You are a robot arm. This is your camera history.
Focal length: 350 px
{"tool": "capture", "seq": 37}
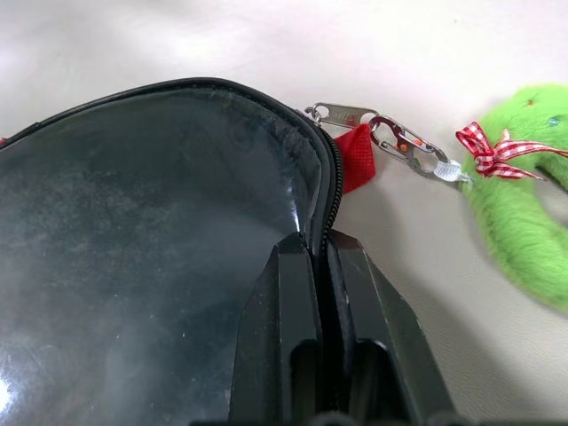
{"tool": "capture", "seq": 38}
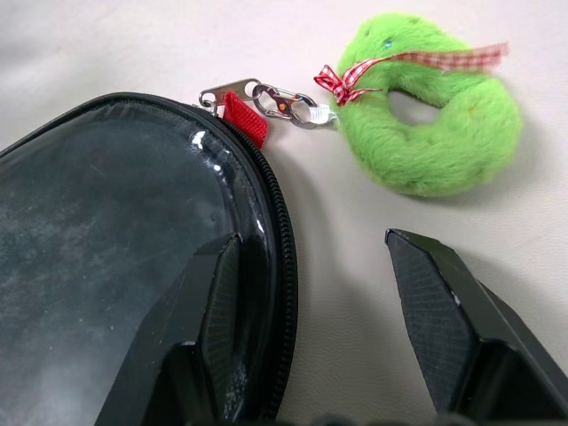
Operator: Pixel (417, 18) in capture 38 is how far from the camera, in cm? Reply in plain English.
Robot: From the lens, pixel (417, 18) in capture 38 is about 12.2 cm away.
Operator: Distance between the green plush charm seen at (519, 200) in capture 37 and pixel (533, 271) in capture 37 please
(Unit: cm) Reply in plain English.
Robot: As the crow flies, the green plush charm seen at (519, 200) in capture 37 to pixel (533, 271) in capture 37 is 2.2 cm.
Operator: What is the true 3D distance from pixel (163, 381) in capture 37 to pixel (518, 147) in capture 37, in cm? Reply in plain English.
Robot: The segment joining pixel (163, 381) in capture 37 and pixel (518, 147) in capture 37 has a length of 12.8 cm.
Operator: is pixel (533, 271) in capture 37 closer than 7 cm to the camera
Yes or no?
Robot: no
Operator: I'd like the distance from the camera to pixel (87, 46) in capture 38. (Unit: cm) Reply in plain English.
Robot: By my estimate, pixel (87, 46) in capture 38 is 22.4 cm from the camera.
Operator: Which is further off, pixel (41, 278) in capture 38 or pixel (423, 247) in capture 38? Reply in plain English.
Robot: In terms of distance to the camera, between pixel (41, 278) in capture 38 and pixel (423, 247) in capture 38 the larger belongs to pixel (41, 278) in capture 38.
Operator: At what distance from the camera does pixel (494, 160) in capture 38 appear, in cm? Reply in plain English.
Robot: Pixel (494, 160) in capture 38 appears at a camera distance of 9.4 cm.
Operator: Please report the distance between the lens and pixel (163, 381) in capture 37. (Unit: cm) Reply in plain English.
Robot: The picture puts pixel (163, 381) in capture 37 at a depth of 9.5 cm.
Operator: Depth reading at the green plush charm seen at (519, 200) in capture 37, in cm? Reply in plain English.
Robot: The green plush charm seen at (519, 200) in capture 37 sits 10.4 cm from the camera.
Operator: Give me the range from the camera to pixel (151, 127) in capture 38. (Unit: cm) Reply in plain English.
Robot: Measured from the camera, pixel (151, 127) in capture 38 is 13.3 cm away.
